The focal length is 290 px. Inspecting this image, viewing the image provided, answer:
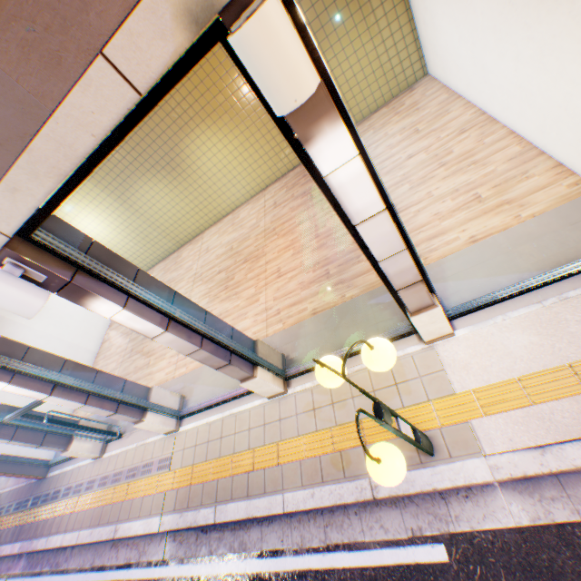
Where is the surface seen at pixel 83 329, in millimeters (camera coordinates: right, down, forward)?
(-7926, 1481, 11148)

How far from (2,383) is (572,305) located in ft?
25.7

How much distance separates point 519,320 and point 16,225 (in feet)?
17.8

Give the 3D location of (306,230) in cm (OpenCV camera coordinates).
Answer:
(41, -157, 755)

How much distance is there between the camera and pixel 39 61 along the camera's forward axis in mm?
1607

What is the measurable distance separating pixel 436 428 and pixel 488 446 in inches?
21.6

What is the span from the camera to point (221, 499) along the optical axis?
4.84 metres

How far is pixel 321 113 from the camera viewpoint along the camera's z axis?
1.92m

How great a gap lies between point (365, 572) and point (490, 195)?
577cm

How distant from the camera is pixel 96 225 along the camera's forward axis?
35.9 ft

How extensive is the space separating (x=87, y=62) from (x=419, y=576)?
5328mm

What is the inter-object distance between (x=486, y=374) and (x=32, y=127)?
16.1 ft

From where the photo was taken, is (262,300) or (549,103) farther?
(262,300)

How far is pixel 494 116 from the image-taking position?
572 centimetres

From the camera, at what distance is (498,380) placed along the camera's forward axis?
352 cm

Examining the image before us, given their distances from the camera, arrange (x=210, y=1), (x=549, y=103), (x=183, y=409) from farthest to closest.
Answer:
(x=183, y=409) > (x=549, y=103) > (x=210, y=1)

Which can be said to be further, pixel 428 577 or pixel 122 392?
pixel 122 392

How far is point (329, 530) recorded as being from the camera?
3.88 metres

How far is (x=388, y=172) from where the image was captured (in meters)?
6.86

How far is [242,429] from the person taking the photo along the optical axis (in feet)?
17.5

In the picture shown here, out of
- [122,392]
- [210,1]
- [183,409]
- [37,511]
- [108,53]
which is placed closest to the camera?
[210,1]

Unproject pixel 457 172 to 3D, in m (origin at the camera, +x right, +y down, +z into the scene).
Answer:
(3.25, -2.30, 5.64)

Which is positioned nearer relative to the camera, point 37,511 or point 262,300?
point 262,300
